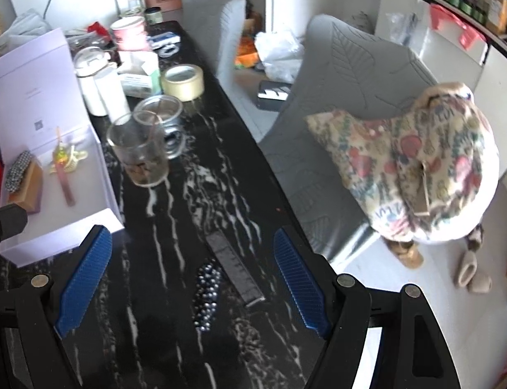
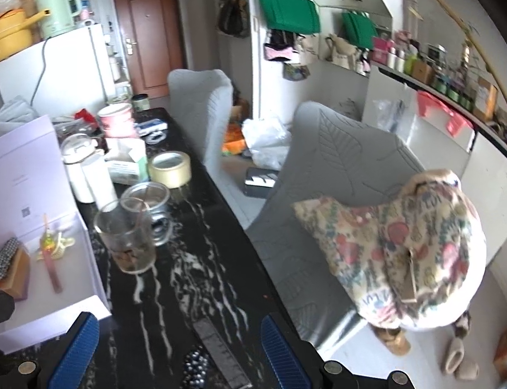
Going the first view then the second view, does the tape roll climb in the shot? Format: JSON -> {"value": "no"}
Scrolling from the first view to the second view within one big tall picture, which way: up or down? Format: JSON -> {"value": "up"}
